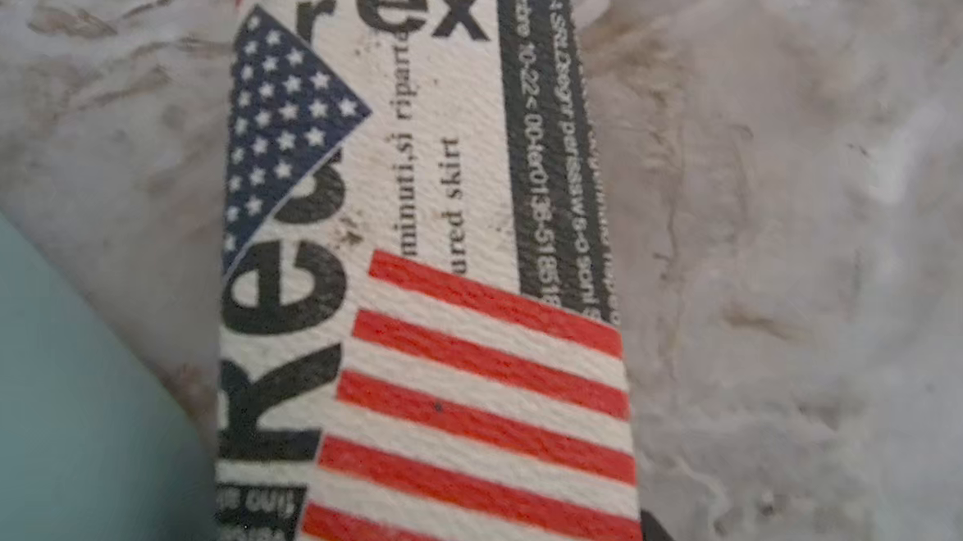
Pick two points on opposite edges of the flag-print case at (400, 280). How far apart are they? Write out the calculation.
Physical size ~ 5.4 cm
Endpoints: (221, 280), (611, 280)
Apparent size = 611 - 221 = 390 px
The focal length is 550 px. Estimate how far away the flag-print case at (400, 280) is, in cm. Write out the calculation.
Distance from the camera = focal length * physical size / apparent size = 550 * 5.4 / 390 = 7.6 cm
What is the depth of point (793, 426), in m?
0.097
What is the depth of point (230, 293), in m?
0.074
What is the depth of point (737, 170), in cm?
10.9
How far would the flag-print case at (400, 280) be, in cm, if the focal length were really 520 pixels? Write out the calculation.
Distance from the camera = focal length * physical size / apparent size = 520 * 5.4 / 390 = 7.2 cm
